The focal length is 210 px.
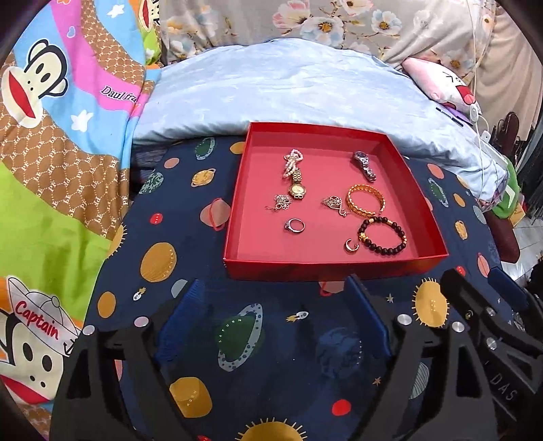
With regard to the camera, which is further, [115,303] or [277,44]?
[277,44]

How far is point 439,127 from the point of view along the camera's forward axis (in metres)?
0.416

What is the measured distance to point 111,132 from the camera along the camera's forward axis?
30.2cm

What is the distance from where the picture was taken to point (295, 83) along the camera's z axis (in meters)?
0.459

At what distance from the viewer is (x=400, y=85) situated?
625 mm

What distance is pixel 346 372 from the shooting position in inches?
6.02

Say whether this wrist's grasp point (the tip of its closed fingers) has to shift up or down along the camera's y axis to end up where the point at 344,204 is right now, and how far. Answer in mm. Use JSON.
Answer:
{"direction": "up", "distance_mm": 57}

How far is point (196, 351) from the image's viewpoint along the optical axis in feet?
0.540

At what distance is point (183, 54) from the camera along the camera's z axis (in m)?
0.752

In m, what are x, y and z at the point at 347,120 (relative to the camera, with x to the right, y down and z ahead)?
(0.144, -0.191, 0.347)

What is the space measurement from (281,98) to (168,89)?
0.332 metres

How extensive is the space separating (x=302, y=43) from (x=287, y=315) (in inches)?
43.37

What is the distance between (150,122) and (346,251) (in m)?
0.427

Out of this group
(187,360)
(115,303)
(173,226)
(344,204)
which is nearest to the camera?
(187,360)

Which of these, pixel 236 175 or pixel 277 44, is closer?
pixel 236 175

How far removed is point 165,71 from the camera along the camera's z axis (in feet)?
1.874

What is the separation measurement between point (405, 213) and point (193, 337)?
312 millimetres

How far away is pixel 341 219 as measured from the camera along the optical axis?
10.12 inches

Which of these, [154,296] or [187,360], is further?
[154,296]

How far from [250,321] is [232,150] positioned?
273 millimetres

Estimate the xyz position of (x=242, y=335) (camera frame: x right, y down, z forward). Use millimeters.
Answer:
(-27, 110, 177)

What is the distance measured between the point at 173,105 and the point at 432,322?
0.599 metres

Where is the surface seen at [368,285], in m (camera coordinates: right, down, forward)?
(0.106, 0.071, 0.204)

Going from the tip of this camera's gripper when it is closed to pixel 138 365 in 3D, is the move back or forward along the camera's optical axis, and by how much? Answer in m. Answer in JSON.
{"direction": "back", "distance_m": 0.082}

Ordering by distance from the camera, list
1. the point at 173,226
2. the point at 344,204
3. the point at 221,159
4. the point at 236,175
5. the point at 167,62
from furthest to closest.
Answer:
the point at 167,62 > the point at 221,159 > the point at 236,175 > the point at 344,204 > the point at 173,226

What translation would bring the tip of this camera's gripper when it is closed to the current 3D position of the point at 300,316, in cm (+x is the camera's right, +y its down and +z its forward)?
(2.9, 5.9, 5.7)

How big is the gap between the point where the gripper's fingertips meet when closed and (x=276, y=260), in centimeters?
9.4
